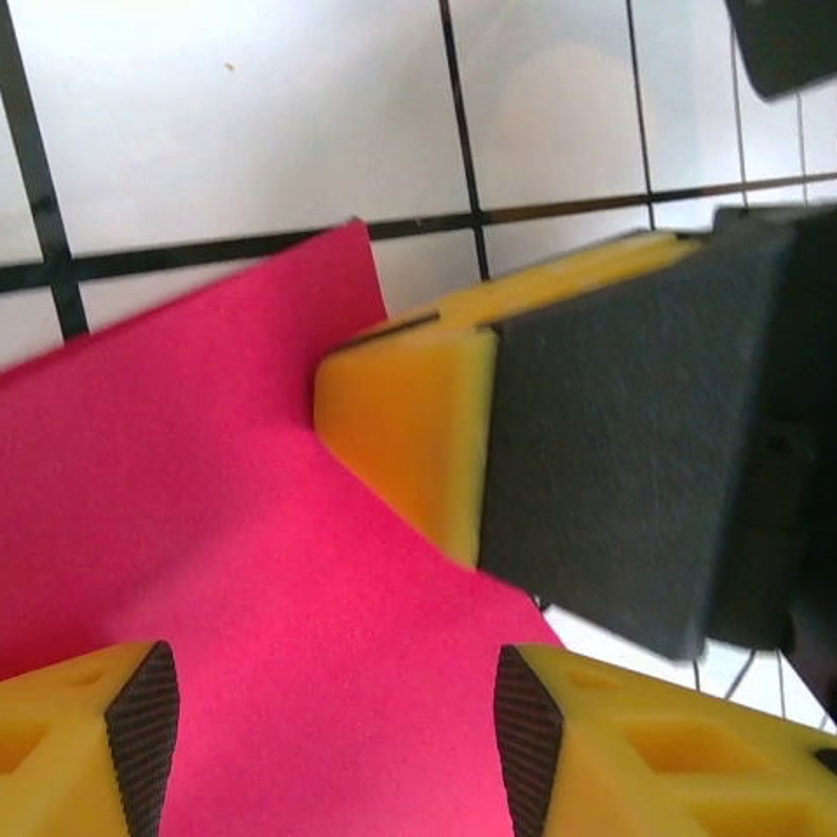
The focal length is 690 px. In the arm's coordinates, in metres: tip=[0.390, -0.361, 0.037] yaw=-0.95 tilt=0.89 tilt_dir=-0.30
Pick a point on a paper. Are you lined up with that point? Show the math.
Paper: pixel (156, 523)
Spot straight below the gripper: (223, 635)
Gap right in the image ≈ -0.013 m
Gap up in the image ≈ 0.019 m
Image right, in the arm's axes = (cos(yaw), sin(yaw)) = (cos(-0.95), sin(-0.95)) = (0.582, -0.813)
Image up, in the arm's axes = (-sin(yaw), cos(yaw)) = (0.813, 0.582)
Move = gap right · image right + gap up · image up = -0.013 · (0.582, -0.813) + 0.019 · (0.813, 0.582) = (0.008, 0.022) m
Target = tip + move = (0.390, -0.361) + (0.008, 0.022) = (0.398, -0.339) m
Length of the move = √(0.008² + 0.022²) = 0.023 m
Lined up (within 0.02 m)? 0.023 ≥ 0.02, so no
